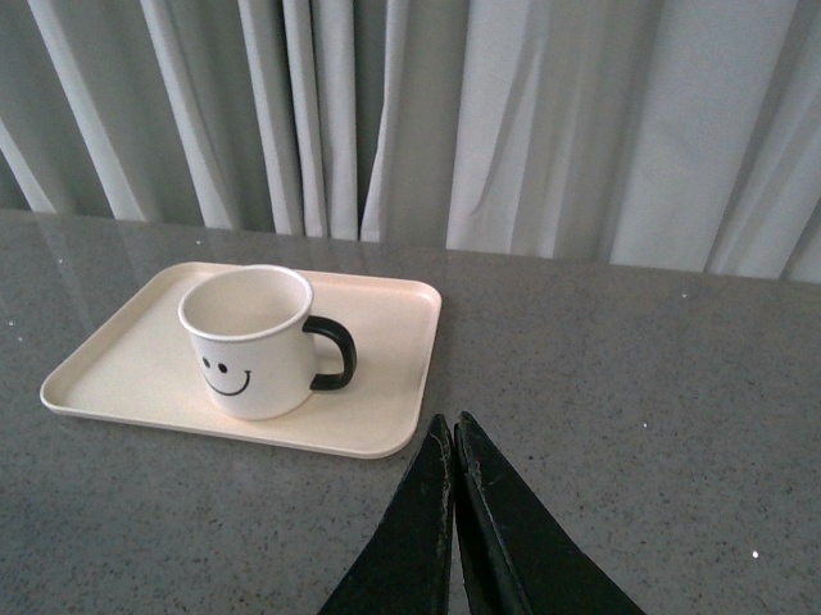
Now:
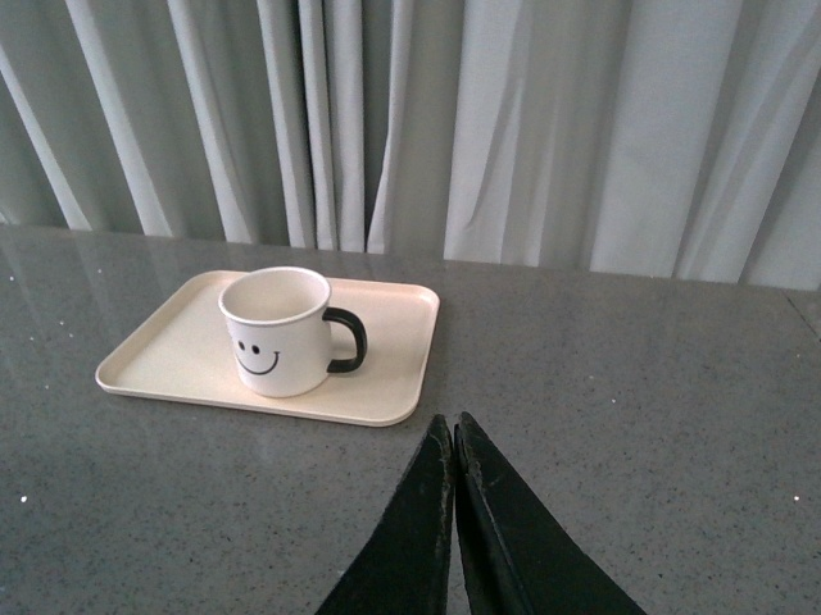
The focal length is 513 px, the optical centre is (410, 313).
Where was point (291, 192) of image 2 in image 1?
[275, 173]
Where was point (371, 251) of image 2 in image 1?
[365, 239]
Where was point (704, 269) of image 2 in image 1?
[742, 263]
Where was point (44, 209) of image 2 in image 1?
[4, 189]
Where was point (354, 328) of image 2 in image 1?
[340, 341]
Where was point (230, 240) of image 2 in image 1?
[208, 225]
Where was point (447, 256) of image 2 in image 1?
[450, 246]
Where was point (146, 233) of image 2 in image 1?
[116, 217]
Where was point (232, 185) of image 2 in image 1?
[209, 164]
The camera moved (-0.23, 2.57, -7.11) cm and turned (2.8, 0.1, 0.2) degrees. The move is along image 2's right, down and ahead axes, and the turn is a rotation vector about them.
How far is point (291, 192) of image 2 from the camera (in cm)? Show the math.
In image 1: (275, 173)
Lens distortion: small
Corrected for the turn = (275, 173) rotated by (-2.8, -0.1, -0.2) degrees = (275, 200)
Parallax in x = 275 - 291 = -16 px
Pixels from centre = 275 - 410 = -135 px
Depth = (focal length × move right - pixels from centre × move ahead) / parallax = (513 × (-0.23) - (-135) × (-7.11)) / (-16) = (-117.99 - 959.85) / (-16) = -1077.84 / (-16) = 67.4 cm
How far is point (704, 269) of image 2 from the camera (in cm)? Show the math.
In image 1: (742, 263)
Lens distortion: small
Corrected for the turn = (742, 263) rotated by (-2.8, -0.1, -0.2) degrees = (739, 287)
Parallax in x = 739 - 704 = 35 px
Pixels from centre = 739 - 410 = 329 px
Depth = (focal length × move right - pixels from centre × move ahead) / parallax = (513 × (-0.23) - 329 × (-7.11)) / 35 = (-117.99 - (-2339.19)) / 35 = 2221.2 / 35 = 63.5 cm
